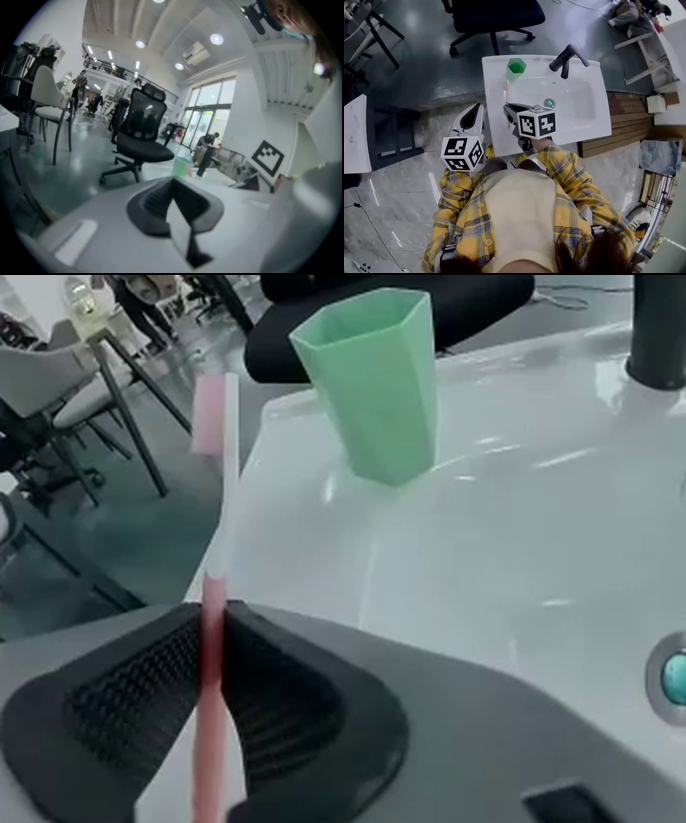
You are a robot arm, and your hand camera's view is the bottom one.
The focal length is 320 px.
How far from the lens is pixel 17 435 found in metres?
0.808

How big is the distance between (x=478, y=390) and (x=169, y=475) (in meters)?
1.223

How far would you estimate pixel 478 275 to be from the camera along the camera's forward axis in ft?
1.290

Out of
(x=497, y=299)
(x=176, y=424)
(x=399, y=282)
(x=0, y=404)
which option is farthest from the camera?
(x=176, y=424)

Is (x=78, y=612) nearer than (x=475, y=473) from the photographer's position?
No

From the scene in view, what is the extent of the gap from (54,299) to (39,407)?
118.80 inches

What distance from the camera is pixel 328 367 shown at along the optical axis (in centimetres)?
13.0

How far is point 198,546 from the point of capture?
2.914 feet

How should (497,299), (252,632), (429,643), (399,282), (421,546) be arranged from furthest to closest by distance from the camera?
(399,282) → (497,299) → (421,546) → (429,643) → (252,632)

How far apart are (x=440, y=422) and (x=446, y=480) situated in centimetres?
4.8

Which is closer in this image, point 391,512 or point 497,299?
point 391,512

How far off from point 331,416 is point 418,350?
57 mm

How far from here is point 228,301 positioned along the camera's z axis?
20.04 inches

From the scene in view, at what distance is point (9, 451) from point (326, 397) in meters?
1.521

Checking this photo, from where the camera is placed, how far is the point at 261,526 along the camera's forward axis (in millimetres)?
197

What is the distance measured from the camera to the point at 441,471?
185 millimetres

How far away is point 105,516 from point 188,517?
1.520 ft

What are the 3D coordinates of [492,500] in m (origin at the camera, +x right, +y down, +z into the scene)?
(0.075, -0.020, 0.167)

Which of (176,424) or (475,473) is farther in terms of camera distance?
(176,424)

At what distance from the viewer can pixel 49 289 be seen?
1644mm

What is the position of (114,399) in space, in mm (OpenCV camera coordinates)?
(-710, -455, 767)

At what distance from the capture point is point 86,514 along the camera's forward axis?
110.6 centimetres

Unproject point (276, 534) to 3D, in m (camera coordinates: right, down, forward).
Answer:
(-0.038, -0.007, 0.190)
